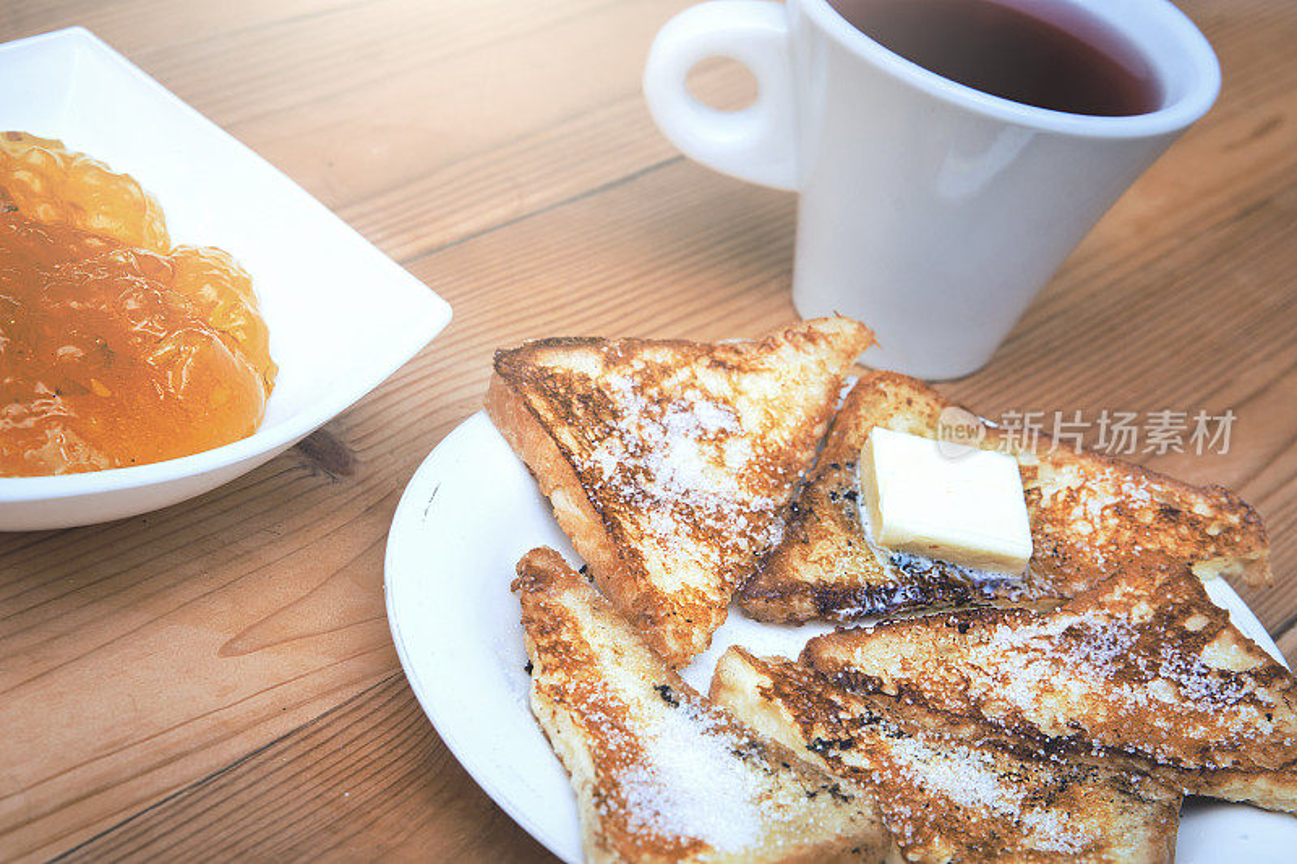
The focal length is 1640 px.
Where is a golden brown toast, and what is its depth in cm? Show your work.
Location: (1059, 514)
Edge pixels: (787, 529), (1258, 519)
Span in pixels = sqrt((1258 - 787)**2 + (529 - 519)**2) = 471 px
True span ~ 10.6 cm
Distance = focal length * true span / span in pixels = 1640 * 10.6 / 471 = 36.9 cm
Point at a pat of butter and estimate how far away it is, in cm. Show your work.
Location: (945, 501)
Edge pixels: (860, 461), (1030, 542)
Span in pixels = sqrt((1030 - 860)**2 + (542 - 461)**2) = 188 px
True span ~ 4.1 cm
Distance = focal length * true span / span in pixels = 1640 * 4.1 / 188 = 35.8 cm
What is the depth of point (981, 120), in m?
0.36
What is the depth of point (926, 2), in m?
0.40
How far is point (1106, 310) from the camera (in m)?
0.46
